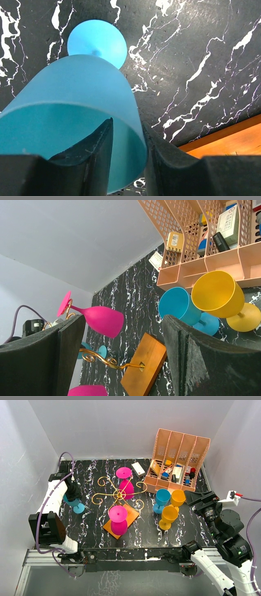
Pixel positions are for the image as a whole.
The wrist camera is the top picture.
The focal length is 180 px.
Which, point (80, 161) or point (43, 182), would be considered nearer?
point (43, 182)

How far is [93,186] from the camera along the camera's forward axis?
69 millimetres

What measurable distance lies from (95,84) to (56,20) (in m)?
0.151

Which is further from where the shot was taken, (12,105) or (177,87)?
(177,87)

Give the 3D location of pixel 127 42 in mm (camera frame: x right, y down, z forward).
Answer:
(-4, -71, 232)

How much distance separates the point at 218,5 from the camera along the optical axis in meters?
0.218

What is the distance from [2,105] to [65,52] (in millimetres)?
133

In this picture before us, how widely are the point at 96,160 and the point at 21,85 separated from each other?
0.229 meters

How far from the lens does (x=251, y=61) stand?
0.258 metres

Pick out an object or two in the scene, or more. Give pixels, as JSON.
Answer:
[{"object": "blue wine glass", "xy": [72, 91]}]

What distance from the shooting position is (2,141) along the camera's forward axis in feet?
0.335

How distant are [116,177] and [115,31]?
0.167 meters

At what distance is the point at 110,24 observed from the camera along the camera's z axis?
0.711 ft

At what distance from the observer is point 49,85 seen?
9.7 centimetres

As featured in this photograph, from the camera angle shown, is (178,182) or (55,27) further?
(55,27)

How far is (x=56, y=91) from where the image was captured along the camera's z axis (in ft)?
0.297

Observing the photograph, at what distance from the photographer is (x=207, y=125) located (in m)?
0.315

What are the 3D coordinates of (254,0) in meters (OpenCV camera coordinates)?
(0.148, -0.116, 0.218)
